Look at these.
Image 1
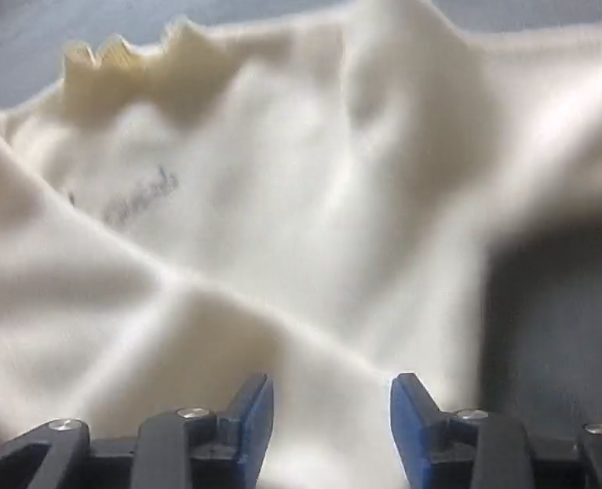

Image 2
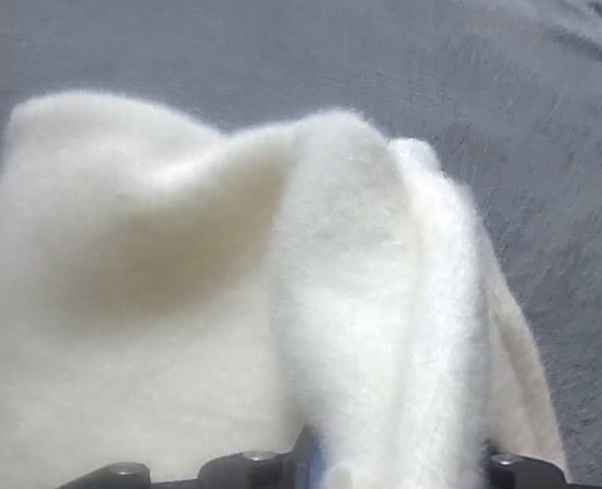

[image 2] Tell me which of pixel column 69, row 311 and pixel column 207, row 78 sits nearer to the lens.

pixel column 69, row 311

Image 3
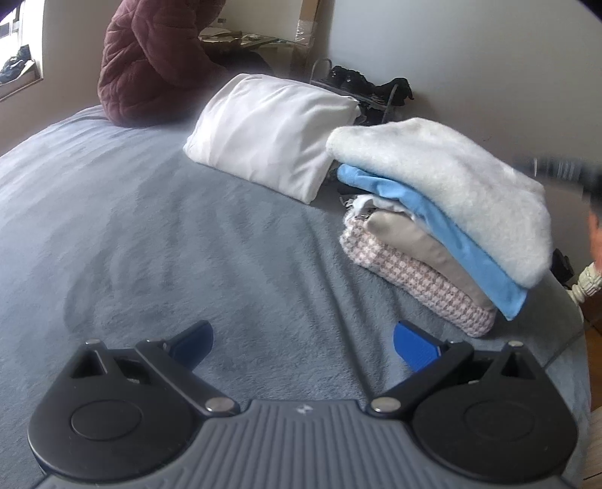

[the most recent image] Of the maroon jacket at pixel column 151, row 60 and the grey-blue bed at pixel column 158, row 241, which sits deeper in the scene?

maroon jacket

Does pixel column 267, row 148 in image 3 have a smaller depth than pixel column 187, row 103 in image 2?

no

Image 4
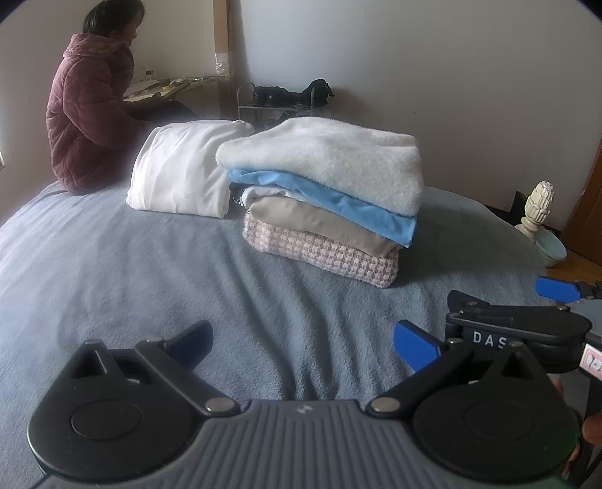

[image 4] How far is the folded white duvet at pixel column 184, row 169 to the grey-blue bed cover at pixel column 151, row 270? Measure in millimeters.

225

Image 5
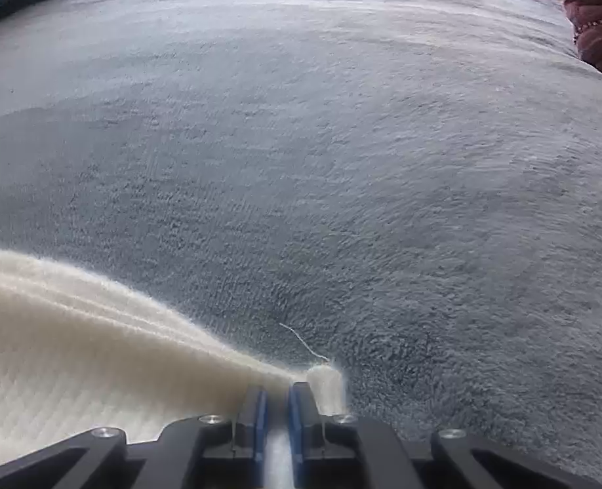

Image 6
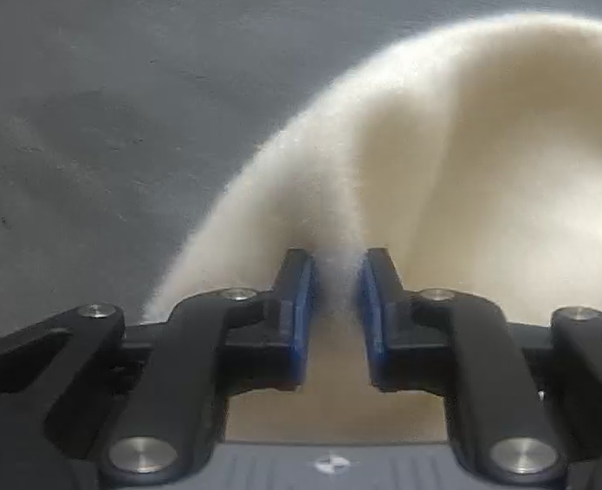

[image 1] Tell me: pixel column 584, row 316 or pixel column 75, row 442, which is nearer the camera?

pixel column 75, row 442

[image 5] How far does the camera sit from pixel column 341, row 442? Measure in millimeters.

97

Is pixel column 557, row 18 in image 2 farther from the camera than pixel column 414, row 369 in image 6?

yes

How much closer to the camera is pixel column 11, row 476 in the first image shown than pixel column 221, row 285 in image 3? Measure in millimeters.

239

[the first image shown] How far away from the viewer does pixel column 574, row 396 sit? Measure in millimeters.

200

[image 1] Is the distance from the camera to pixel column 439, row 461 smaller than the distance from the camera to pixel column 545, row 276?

yes

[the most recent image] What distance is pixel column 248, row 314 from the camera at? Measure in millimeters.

105

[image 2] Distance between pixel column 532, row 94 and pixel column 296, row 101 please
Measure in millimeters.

223

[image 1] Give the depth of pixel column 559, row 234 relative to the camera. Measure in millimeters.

239

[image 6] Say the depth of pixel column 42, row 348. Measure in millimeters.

88

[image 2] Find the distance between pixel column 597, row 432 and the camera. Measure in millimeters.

347

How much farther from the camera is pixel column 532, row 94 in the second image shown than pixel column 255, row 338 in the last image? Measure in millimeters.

368

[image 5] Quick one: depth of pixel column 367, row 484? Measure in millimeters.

72

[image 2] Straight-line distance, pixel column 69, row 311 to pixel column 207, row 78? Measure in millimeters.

172

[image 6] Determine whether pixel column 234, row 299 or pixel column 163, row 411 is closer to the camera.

pixel column 163, row 411

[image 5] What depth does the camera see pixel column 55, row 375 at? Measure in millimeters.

143

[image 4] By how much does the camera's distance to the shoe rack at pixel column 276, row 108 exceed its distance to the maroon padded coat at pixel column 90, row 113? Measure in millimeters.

807

